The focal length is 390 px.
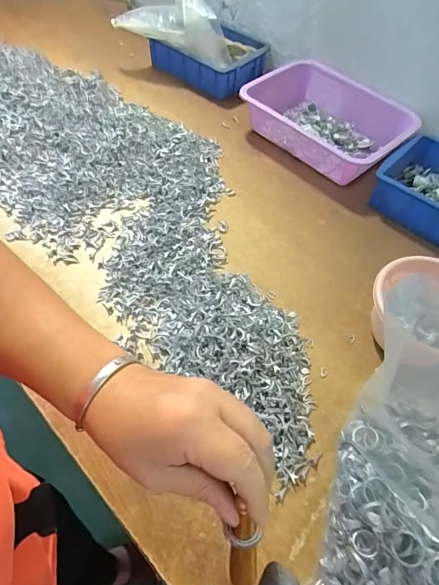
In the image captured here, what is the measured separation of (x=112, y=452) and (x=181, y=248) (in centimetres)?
42.9

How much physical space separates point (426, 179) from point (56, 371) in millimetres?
723

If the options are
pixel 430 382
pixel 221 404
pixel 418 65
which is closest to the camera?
pixel 221 404

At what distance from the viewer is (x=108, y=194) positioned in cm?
68.2

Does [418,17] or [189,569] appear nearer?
[189,569]

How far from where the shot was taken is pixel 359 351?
53.7 cm

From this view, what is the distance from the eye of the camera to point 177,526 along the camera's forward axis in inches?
16.14

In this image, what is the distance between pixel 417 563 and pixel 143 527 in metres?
0.261

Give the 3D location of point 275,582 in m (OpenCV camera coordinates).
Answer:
(0.034, 0.175, 0.234)

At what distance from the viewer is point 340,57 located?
2.666ft

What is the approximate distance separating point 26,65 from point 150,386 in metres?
0.986

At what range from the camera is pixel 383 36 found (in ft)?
2.426

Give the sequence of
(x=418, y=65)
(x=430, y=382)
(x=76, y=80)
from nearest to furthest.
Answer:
(x=430, y=382) → (x=418, y=65) → (x=76, y=80)

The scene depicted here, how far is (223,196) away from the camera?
696mm

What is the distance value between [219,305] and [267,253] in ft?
0.512

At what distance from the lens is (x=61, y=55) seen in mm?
1170

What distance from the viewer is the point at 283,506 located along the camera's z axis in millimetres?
427

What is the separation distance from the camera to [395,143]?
2.255 ft

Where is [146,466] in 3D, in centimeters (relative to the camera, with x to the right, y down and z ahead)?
(-4.0, 9.6, 21.5)

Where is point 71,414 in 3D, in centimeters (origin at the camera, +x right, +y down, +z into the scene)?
(-9.1, 7.6, 24.0)

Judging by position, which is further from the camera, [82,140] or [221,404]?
[82,140]

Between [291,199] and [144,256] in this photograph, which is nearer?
[144,256]

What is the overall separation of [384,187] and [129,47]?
769mm
